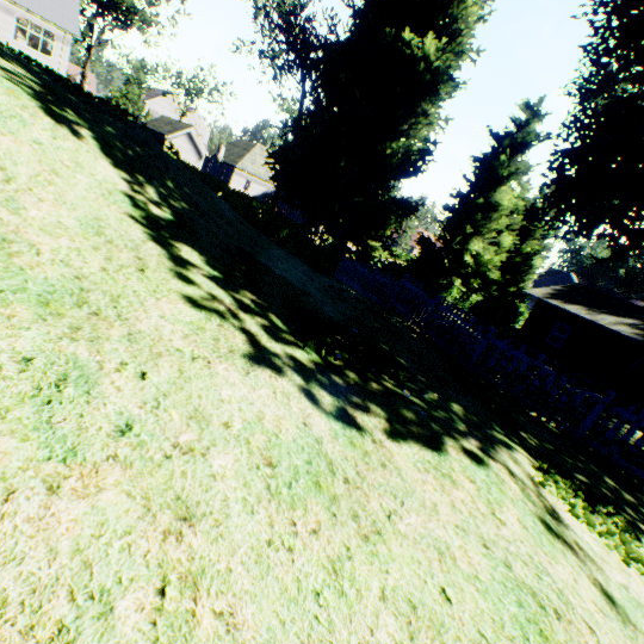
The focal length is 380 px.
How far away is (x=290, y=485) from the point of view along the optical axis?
2.03 metres

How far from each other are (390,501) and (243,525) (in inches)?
45.4

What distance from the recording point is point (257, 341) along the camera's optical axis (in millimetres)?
3357

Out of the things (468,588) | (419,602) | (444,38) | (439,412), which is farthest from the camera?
(444,38)

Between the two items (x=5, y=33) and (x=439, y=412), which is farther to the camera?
(x=5, y=33)

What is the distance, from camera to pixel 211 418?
213 centimetres

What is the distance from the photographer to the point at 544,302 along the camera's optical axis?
28.8 m

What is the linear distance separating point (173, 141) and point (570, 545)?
178ft

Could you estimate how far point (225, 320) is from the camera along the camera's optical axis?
11.0ft

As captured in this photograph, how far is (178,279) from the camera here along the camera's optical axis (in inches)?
143

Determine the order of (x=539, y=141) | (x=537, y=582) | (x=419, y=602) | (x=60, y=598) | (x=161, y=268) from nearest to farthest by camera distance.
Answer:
(x=60, y=598), (x=419, y=602), (x=537, y=582), (x=161, y=268), (x=539, y=141)

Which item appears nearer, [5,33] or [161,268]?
[161,268]

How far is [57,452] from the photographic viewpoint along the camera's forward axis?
145 centimetres

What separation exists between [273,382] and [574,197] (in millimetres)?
24311

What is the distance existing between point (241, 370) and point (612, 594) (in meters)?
3.28

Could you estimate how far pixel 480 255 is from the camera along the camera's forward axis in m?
31.7

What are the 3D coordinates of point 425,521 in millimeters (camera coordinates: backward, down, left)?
(-2440, 1283, -651)

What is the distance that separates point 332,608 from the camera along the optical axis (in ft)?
5.07

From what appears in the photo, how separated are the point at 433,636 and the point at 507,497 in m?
1.91

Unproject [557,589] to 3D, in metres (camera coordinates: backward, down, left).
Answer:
(-2.44, 1.69, -1.48)

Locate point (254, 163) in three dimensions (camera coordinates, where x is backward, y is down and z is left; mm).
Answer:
(-56848, -23250, 10193)

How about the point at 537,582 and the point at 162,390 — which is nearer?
the point at 162,390

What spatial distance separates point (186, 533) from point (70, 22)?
47.6 m
